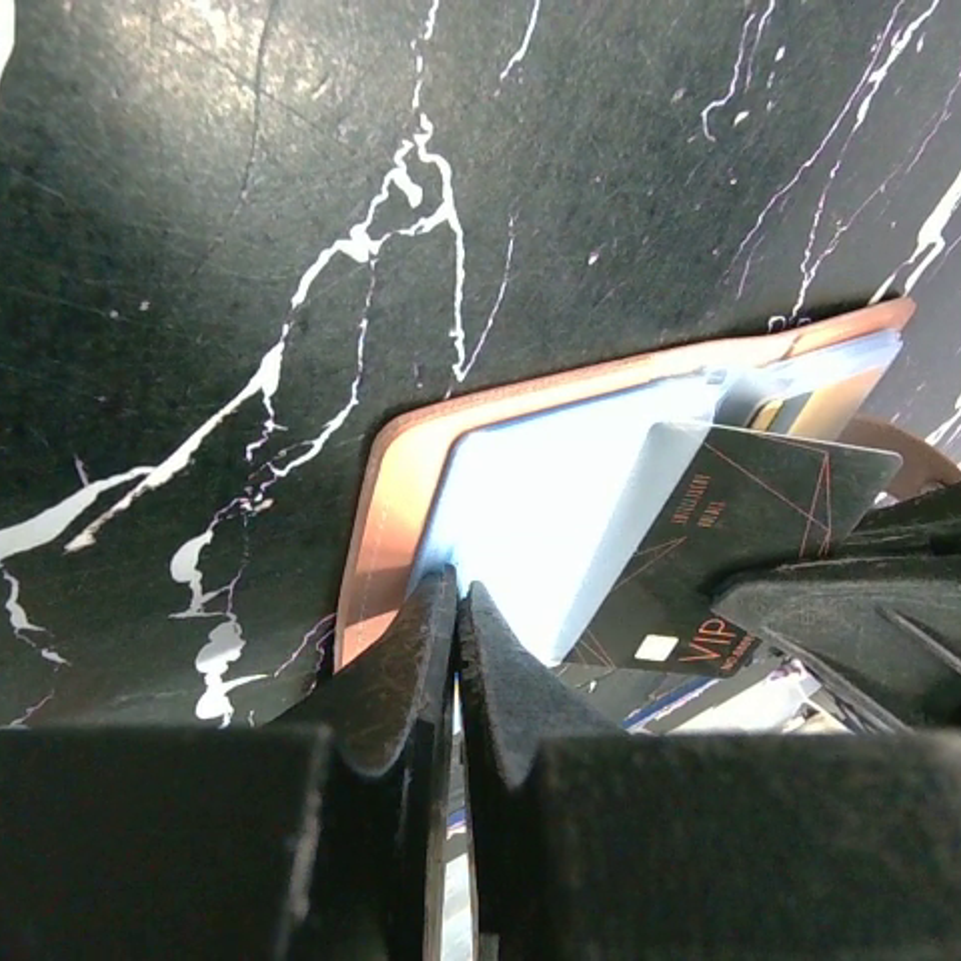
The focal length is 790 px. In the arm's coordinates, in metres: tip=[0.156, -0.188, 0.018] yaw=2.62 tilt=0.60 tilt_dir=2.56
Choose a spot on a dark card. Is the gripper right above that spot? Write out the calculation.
Dark card: pixel (761, 499)
Spot straight below the gripper: (435, 561)
Gap right in the picture ≈ 0.070 m
Gap up in the picture ≈ -0.008 m (measured in the arm's xy plane; from this camera angle, the point appears above the landing spot)
Picture right, in the arm's axes = (cos(yaw), sin(yaw)) = (cos(2.62), sin(2.62)) = (-0.867, 0.498)
Picture up, in the arm's axes = (-sin(yaw), cos(yaw)) = (-0.498, -0.867)
Move = gap right × picture right + gap up × picture up = 0.070 × (-0.867, 0.498) + (-0.008) × (-0.498, -0.867) = (-0.057, 0.042) m
Target = tip + move = (0.156, -0.188) + (-0.057, 0.042) = (0.099, -0.146) m
Length of the move = √((-0.057)² + 0.042²) = 0.071 m
Lined up (within 0.02 m)? 0.071 ≥ 0.02, so no
